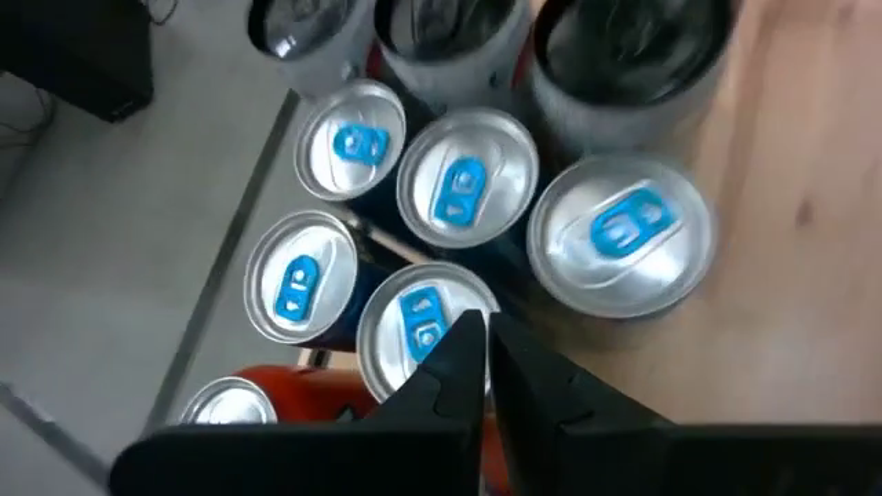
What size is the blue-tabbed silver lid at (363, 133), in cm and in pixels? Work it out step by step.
True span ≈ 5.0 cm
Edge pixels: (297, 172), (403, 111)
Apparent span = √((403 − 297)² + (172 − 111)²) = 122 px
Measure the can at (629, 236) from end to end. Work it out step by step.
True span ≈ 5.2 cm
Edge pixels: (528, 236), (715, 236)
Apparent span = 715 − 528 = 187 px
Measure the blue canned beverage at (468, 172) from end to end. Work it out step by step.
True span ≈ 5.5 cm
Edge pixels: (460, 263), (474, 109)
Apparent span = √((474 − 460)² + (263 − 109)²) = 155 px
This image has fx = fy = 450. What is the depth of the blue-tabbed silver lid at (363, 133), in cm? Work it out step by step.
Depth = focal length × true span / apparent span = 450 × 5.0 / 122 = 18.4 cm
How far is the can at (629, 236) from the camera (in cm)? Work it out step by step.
Depth = focal length × true span / apparent span = 450 × 5.2 / 187 = 12.5 cm
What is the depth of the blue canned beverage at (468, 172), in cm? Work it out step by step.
Depth = focal length × true span / apparent span = 450 × 5.5 / 155 = 16.0 cm
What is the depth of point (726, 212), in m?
0.287
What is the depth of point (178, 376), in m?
1.497
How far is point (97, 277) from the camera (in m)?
1.782
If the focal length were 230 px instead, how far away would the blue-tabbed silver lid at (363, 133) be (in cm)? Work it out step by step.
Depth = focal length × true span / apparent span = 230 × 5.0 / 122 = 9.4 cm
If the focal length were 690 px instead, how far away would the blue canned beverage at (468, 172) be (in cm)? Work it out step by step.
Depth = focal length × true span / apparent span = 690 × 5.5 / 155 = 24.5 cm
